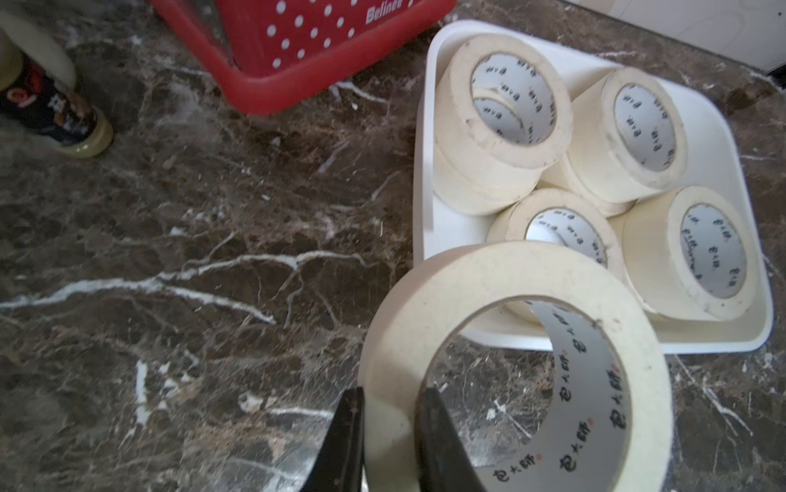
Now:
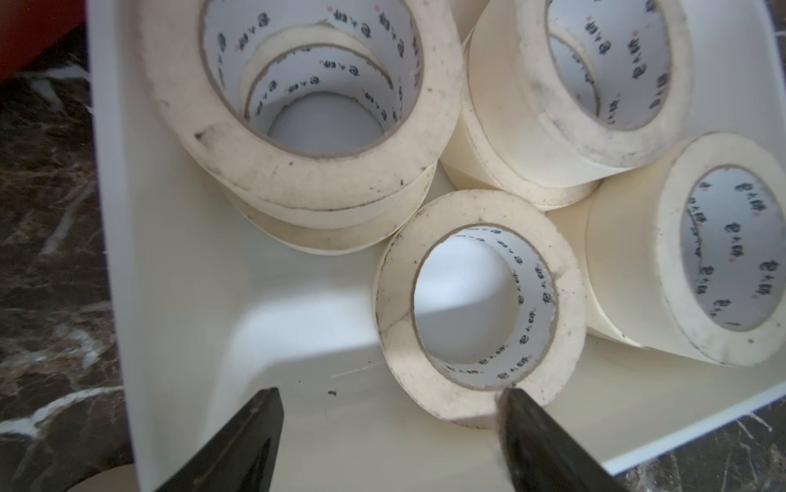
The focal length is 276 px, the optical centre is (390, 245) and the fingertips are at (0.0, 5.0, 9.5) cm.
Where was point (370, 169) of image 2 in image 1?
[532, 154]
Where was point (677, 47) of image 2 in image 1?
[678, 138]
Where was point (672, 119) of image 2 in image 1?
[676, 172]
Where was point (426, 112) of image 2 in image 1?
[556, 137]
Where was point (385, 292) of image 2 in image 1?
[511, 230]
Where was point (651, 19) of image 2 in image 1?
[665, 122]
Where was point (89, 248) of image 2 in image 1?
[340, 175]
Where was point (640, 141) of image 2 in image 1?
[658, 177]
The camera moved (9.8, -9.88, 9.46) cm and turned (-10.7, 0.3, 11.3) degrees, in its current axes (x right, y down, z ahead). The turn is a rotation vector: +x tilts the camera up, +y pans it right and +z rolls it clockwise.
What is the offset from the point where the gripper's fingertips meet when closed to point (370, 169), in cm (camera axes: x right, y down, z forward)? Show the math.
In image 1: (532, 154)
Lens distortion: small
Without the rotation = (532, 154) rotated by (10.7, -0.3, -11.3) degrees = (516, 63)
Parallax in x = 516 - 370 = 146 px
Pixels from centre = 516 - 390 = 126 px
Depth = (focal length * move right - pixels from centre * move ahead) / parallax = (276 * 9.8 - 126 * 9.46) / 146 = (2704.8 - 1191.96) / 146 = 1512.84 / 146 = 10.4 cm
Right of the camera ~ -0.7 cm
Down from the camera ~ -2.6 cm
Offset = (right, down, depth) - fingertips = (-0.7, -2.6, 10.4) - (0.0, 5.0, 9.5) = (-0.7, -7.6, 0.9) cm
Between the fingers? no
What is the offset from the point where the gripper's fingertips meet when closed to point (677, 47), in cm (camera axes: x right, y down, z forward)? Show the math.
In image 1: (678, 138)
Lens distortion: small
Without the rotation = (678, 138) rotated by (10.7, -0.3, -11.3) degrees = (674, 11)
Parallax in y = 11 - 47 = -36 px
Pixels from centre = 11 - 245 = -234 px
Depth = (focal length * move down - pixels from centre * move ahead) / parallax = (276 * (-9.88) - (-234) * 9.46) / (-36) = (-2726.88 - (-2213.64)) / (-36) = -513.24 / (-36) = 14.3 cm
Right of the camera ~ 15.0 cm
Down from the camera ~ -9.6 cm
Offset = (right, down, depth) - fingertips = (15.0, -9.6, 14.3) - (0.0, 5.0, 9.5) = (15.0, -14.6, 4.8) cm
Between the fingers? no
